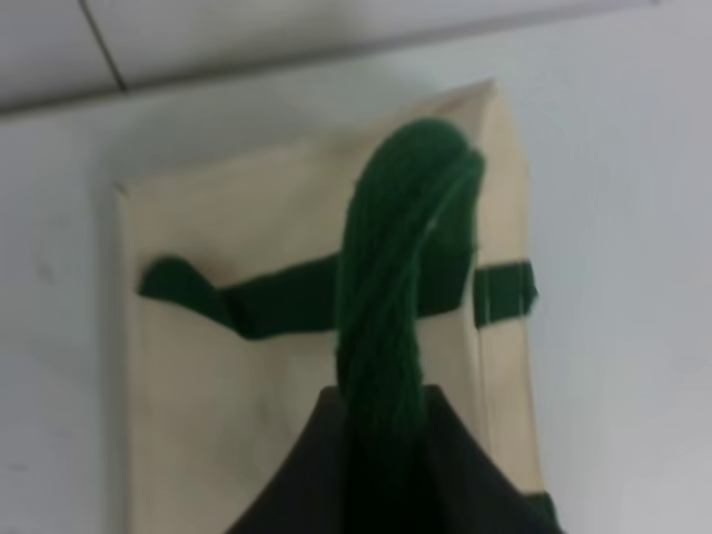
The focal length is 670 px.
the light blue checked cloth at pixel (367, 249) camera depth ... Can't see any light blue checked cloth.
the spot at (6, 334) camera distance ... 16 in.
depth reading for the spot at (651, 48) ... 19 in.
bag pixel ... (224, 379)
